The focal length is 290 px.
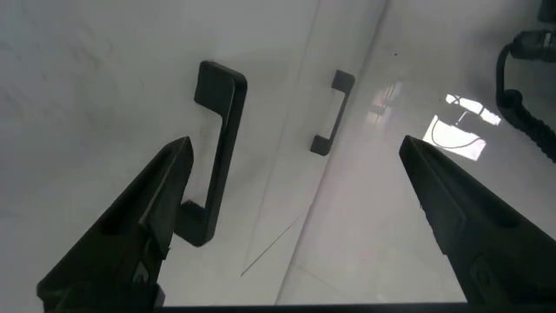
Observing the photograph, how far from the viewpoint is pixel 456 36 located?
39.7 cm

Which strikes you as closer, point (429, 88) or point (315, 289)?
point (429, 88)

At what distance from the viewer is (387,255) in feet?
1.61

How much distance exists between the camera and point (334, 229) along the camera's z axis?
536mm

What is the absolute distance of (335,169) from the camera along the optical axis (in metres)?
0.52

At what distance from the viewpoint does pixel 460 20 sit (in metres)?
0.39

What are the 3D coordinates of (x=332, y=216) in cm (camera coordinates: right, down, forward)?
(10.5, 11.1, 53.4)

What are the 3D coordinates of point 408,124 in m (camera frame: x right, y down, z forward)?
(0.211, -0.052, 0.450)

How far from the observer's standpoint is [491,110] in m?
0.40

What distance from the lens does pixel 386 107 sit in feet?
1.50

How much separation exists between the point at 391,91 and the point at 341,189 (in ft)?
0.61

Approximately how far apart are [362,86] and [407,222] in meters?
0.23

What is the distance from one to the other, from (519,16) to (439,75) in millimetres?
108

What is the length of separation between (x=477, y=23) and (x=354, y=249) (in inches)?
15.77

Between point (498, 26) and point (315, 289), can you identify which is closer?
point (498, 26)

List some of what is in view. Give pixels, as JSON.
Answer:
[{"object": "black drawer handle", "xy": [217, 152]}]

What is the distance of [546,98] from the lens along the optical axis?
379 millimetres
